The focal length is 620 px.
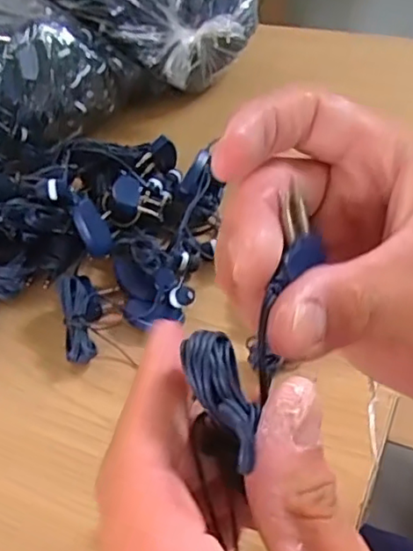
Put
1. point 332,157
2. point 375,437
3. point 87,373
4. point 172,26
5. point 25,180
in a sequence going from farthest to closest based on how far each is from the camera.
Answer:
1. point 172,26
2. point 25,180
3. point 87,373
4. point 375,437
5. point 332,157

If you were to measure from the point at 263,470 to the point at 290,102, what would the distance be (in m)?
0.11

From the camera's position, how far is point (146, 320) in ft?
1.16

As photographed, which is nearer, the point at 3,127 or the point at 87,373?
the point at 87,373

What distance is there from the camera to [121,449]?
0.435ft

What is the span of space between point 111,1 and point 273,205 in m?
0.36

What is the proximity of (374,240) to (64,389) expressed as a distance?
0.638 ft

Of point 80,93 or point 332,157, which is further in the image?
point 80,93

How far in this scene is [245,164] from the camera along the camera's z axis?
17.5cm

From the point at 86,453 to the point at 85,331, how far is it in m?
0.07

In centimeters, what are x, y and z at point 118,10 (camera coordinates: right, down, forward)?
(-6.7, -20.0, 47.4)

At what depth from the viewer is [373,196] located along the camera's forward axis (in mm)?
203

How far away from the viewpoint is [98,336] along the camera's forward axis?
34.6cm

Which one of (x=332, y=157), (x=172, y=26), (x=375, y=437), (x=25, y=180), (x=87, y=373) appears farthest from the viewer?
(x=172, y=26)

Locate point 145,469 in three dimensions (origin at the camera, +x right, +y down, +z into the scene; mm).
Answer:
(-13, 42, 130)

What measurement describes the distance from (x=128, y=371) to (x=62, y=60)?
253 mm

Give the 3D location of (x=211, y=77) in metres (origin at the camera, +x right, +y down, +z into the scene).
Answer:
(0.004, -0.170, 0.543)

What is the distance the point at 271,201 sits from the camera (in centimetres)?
17.6

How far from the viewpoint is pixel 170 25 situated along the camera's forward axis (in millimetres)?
487

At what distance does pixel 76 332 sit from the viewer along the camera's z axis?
0.34 m

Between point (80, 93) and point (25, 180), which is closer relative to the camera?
point (25, 180)

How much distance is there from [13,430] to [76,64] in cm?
28.4

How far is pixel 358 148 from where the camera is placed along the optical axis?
0.20 meters
